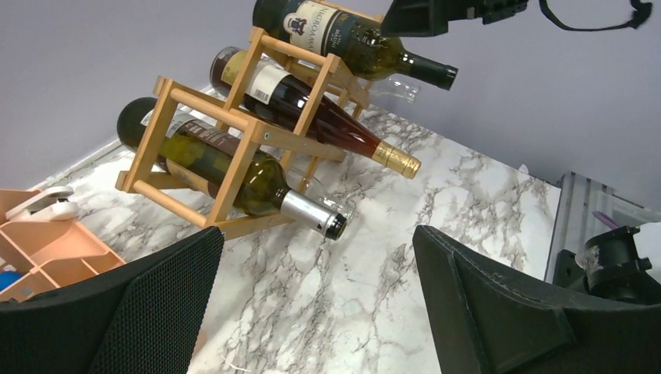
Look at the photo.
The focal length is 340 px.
In this image, the depth of the wine rack located at (234,122) is roughly 320 mm.
Straight-line distance, the wine rack located at (234,122) to pixel (387,99): 530 mm.
Pixel (433,66) lies at roughly 426 mm from the camera.
The distance between the lens and pixel (567,287) is 483 mm.
Relative to the camera, pixel (387,99) is deeper than pixel (170,42) by 166 mm.
Seen from the camera, pixel (169,336) lies at a depth of 101 mm.
